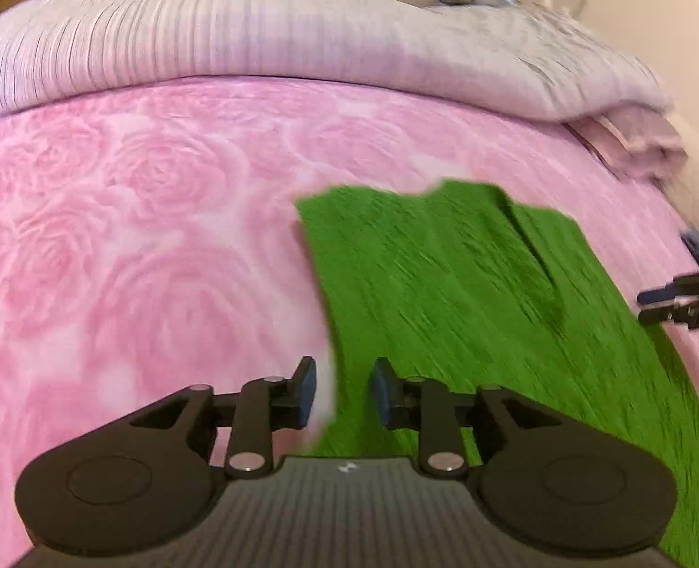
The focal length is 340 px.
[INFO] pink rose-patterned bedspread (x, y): (139,247)
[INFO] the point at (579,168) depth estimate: 48 cm.
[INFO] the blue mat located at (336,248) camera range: Not in view.
